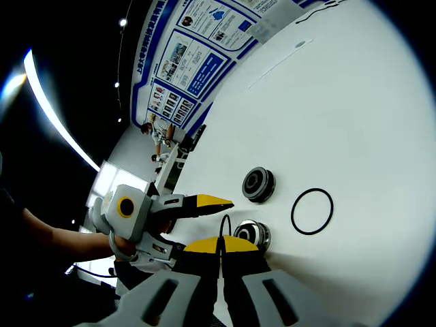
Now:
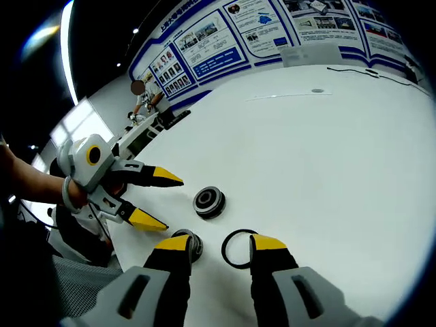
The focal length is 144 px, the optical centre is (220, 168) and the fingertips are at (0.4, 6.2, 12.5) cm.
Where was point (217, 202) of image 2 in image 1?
[266, 179]
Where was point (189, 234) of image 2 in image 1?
[251, 223]
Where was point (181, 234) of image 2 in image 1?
[243, 226]
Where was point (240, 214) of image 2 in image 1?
[294, 179]
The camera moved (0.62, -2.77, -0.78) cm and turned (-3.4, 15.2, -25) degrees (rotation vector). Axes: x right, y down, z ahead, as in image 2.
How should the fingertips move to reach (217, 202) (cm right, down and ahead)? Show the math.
In image 1: (266, 179)
Lens distortion: small
Corrected for the turn = (266, 179) rotated by (3.4, -15.2, 25) degrees = (221, 180)
Parallax in y = 180 − 202 = -22 px
Pixels from centre = 180 − 168 = 12 px
Depth = (focal length × move down − pixels from centre × move ahead) / parallax = (144 × (-2.77) − 12 × (-0.78)) / (-22) = (-398.88 − (-9.36)) / (-22) = -389.52 / (-22) = 17.7 cm
Right of the camera = (x − centre x) × depth / focal length = (217 − 220) × 17.7 / 144 = -0.4 cm
Down from the camera = (y − centre y) × depth / focal length = (202 − 168) × 17.7 / 144 = 4.2 cm
From the fingertips = (right, down, depth) − fingertips = (-0.4, 4.2, 17.7) − (0.4, 6.2, 12.5) = (-0.8, -2.0, 5.2) cm
Would closing now pinch that exact spot? no
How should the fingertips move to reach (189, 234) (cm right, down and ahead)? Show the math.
In image 1: (251, 223)
Lens distortion: too large to triangulate
Estimated depth ≈ 15.3 cm
Right of the camera ≈ -3.6 cm
Down from the camera ≈ 7.7 cm
From the fingertips = (right, down, depth) − fingertips = (-3.6, 7.7, 15.3) − (0.4, 6.2, 12.5) = (-4.0, 1.5, 2.8) cm
Would closing now pinch that exact spot? no
